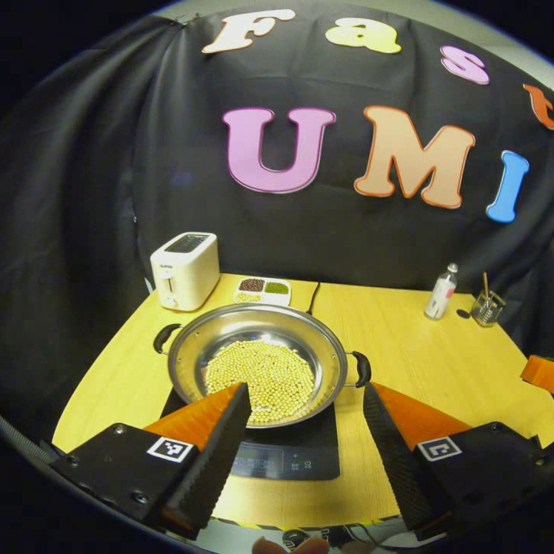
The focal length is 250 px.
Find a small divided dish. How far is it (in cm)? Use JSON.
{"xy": [259, 289], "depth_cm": 68.6}
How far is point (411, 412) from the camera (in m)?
0.104
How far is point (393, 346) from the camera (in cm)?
54.5
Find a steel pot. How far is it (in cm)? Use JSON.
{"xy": [238, 322], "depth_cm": 41.3}
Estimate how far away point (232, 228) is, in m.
0.700
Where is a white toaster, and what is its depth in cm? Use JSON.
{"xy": [187, 258], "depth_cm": 52.5}
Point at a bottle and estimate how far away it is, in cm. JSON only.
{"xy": [444, 289], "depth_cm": 59.2}
